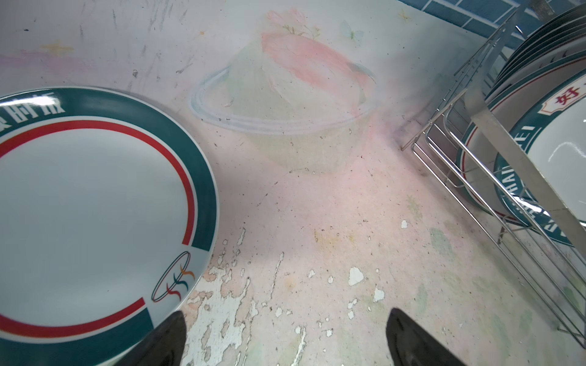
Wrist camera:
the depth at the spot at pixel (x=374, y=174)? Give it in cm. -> 27.4 cm
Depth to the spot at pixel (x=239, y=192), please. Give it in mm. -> 215 mm
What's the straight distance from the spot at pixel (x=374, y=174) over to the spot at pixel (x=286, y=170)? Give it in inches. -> 4.9 in
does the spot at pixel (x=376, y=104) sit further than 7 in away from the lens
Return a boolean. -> true
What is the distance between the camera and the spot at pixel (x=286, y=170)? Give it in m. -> 0.237 m
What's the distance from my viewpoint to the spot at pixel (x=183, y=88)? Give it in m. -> 0.222 m
